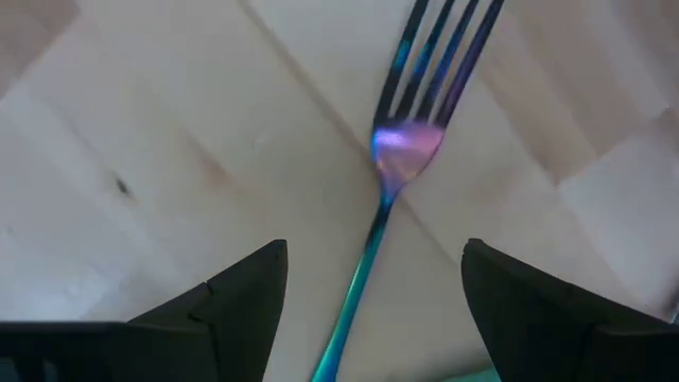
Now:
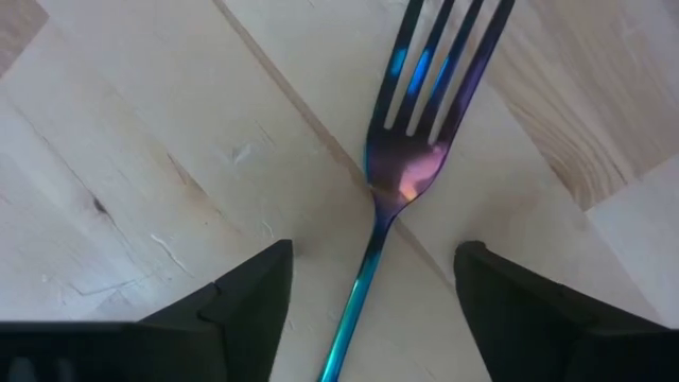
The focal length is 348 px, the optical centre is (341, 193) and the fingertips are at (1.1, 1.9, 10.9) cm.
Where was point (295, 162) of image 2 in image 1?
[309, 146]
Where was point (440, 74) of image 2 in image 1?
[439, 65]
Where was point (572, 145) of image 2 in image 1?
[546, 129]
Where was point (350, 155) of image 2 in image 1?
[357, 137]
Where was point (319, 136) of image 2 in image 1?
[332, 122]
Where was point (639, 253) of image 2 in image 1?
[600, 223]
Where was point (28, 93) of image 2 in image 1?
[56, 82]
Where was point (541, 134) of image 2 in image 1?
[519, 119]
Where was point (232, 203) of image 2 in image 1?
[251, 184]
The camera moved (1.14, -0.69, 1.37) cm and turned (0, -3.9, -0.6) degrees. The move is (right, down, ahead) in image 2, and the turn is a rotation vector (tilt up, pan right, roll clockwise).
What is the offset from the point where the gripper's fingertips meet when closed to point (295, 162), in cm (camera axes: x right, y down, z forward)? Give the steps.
Same point in image 1: (309, 146)
Lens distortion: small
Without the rotation = (309, 146) rotated by (0, 3.9, 0.6) degrees = (333, 146)
Disparity in x = 333 - 295 = 38 px
Pixels from centre = 333 - 341 = -8 px
Depth = (focal length * move right - pixels from centre * move ahead) / disparity = (348 * 1.14 - (-8) * 1.37) / 38 = (396.72 - (-10.96)) / 38 = 407.68 / 38 = 10.7 cm
Right of the camera = (x - centre x) * depth / focal length = (295 - 341) * 10.7 / 348 = -1.4 cm
Down from the camera = (y - centre y) * depth / focal length = (162 - 193) * 10.7 / 348 = -1.0 cm
From the fingertips = (right, down, depth) - fingertips = (-1.4, -1.0, 10.7) - (1.1, 1.9, 10.9) = (-2.5, -2.9, -0.2) cm
Between the fingers? no
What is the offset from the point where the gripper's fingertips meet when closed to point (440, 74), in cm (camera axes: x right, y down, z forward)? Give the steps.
Same point in image 1: (439, 65)
Lens distortion: small
Without the rotation = (439, 65) rotated by (0, 3.9, 0.6) degrees = (466, 63)
Disparity in x = 466 - 440 = 26 px
Pixels from centre = 466 - 341 = 125 px
Depth = (focal length * move right - pixels from centre * move ahead) / disparity = (348 * 1.14 - 125 * 1.37) / 26 = (396.72 - 171.25) / 26 = 225.47 / 26 = 8.7 cm
Right of the camera = (x - centre x) * depth / focal length = (440 - 341) * 8.7 / 348 = 2.5 cm
Down from the camera = (y - centre y) * depth / focal length = (74 - 193) * 8.7 / 348 = -3.0 cm
From the fingertips = (right, down, depth) - fingertips = (2.5, -3.0, 8.7) - (1.1, 1.9, 10.9) = (1.4, -4.9, -2.2) cm
Between the fingers? no
